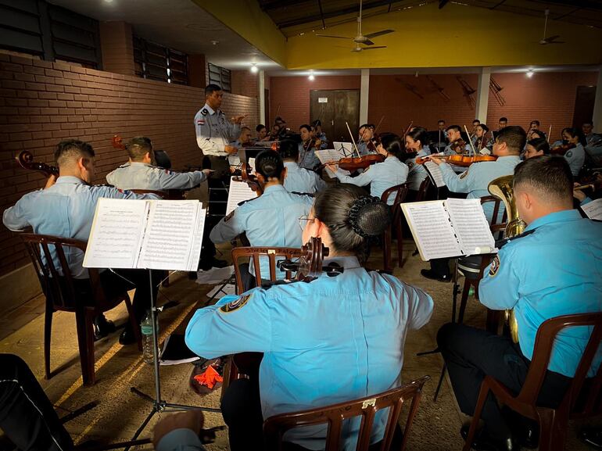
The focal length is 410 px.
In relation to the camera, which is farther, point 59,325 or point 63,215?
point 59,325

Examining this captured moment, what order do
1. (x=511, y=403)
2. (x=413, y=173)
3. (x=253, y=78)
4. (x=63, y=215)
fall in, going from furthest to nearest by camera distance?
(x=253, y=78), (x=413, y=173), (x=63, y=215), (x=511, y=403)

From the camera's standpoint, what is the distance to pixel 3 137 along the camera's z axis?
2957mm

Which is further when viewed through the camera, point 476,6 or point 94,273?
point 476,6

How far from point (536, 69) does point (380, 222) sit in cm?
1268

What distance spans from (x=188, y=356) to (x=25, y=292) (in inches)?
87.7

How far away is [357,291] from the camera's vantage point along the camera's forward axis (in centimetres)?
103

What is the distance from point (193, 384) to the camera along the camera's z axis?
216 centimetres

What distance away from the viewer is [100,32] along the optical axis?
17.0 ft

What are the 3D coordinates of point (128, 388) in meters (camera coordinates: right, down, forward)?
(-0.89, 0.84, 2.12)

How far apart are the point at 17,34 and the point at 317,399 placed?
441cm

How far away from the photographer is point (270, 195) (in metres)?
2.30

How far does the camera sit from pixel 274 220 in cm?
228

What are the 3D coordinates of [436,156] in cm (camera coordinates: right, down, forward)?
(131, -67, 396)

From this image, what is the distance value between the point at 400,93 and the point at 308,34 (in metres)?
3.83

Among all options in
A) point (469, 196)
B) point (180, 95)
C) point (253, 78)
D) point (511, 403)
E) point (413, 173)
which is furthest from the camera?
point (253, 78)

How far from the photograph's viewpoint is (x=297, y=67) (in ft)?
34.1

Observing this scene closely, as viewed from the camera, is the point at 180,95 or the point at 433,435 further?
the point at 180,95

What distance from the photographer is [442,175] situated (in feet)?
11.3

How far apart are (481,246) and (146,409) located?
1776mm

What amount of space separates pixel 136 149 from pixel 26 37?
1964 millimetres

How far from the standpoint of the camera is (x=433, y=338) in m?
2.61

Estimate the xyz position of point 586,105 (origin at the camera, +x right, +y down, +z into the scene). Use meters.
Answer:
(8.48, -3.55, 12.14)
